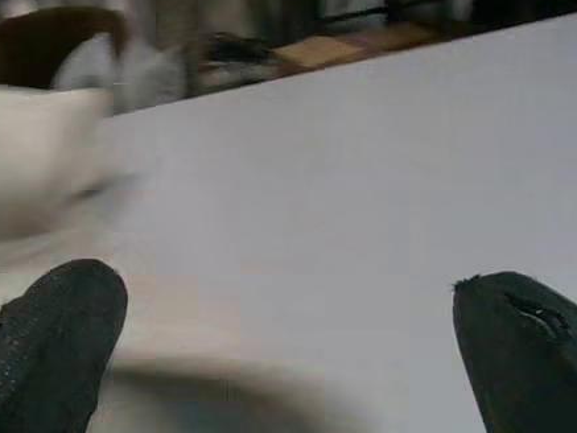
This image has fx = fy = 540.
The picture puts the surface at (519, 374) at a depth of 79 millimeters.
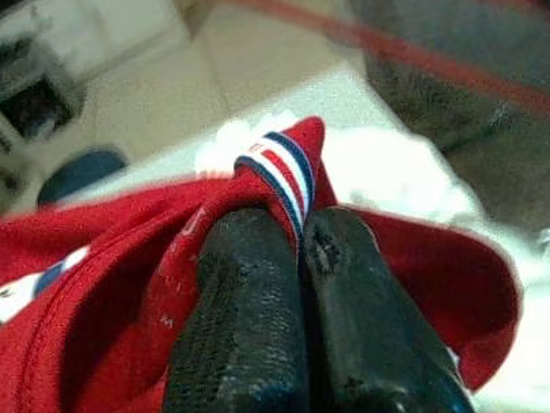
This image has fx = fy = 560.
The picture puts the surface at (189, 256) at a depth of 87 millimeters.
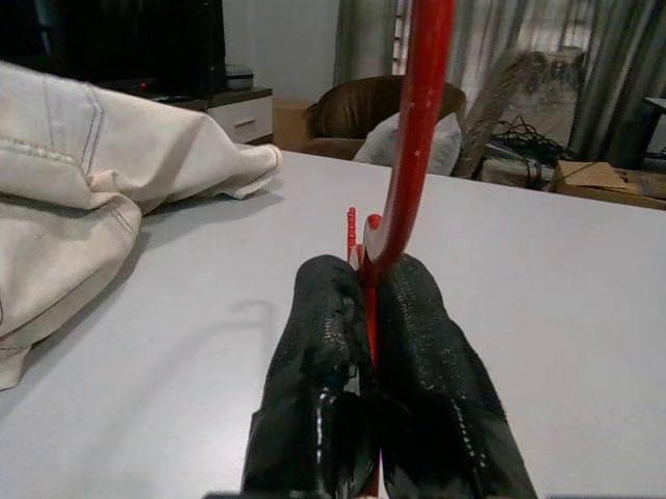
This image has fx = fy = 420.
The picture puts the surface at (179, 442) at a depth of 194 millimeters.
